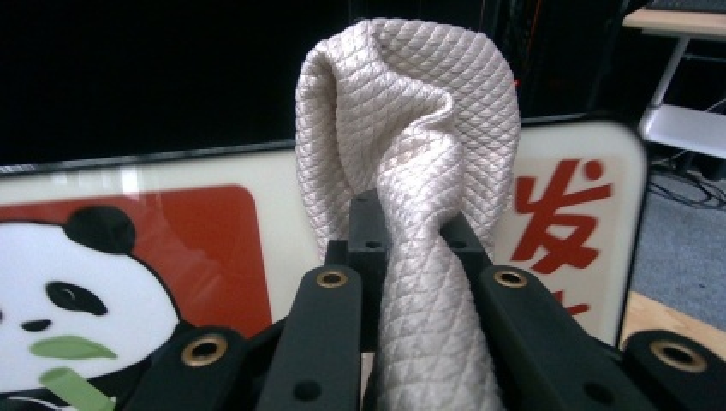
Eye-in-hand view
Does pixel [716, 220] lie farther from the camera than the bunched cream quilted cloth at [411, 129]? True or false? True.
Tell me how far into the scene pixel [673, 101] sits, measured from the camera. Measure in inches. Maybe 57 inches.
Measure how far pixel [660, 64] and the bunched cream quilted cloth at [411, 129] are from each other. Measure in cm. They're about 175 centimeters apart.
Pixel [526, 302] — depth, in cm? Its depth is about 7 centimeters.
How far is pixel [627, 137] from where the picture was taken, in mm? I'd say 134 millimeters.
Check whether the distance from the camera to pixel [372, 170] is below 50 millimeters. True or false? False.
